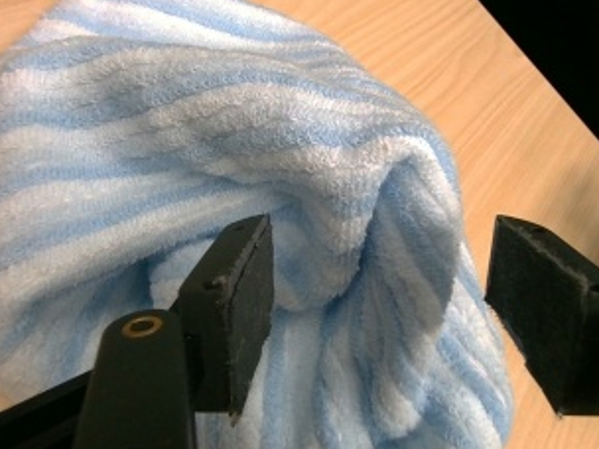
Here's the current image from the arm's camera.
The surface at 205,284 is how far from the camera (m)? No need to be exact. 0.07 meters
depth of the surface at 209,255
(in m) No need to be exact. 0.08 meters
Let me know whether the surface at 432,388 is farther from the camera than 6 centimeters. yes
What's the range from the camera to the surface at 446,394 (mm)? 123 millimeters
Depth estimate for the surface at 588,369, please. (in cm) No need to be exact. 7 centimeters
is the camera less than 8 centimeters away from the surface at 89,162 no
